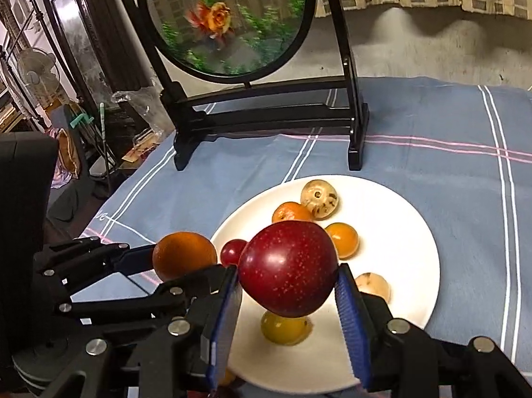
A gripper closing on the red apple at [287, 266] needs an opening of about 3.6 cm.
distance from the red fruit at [232, 251] to the plate at [398, 247] is roughly 17.7 cm
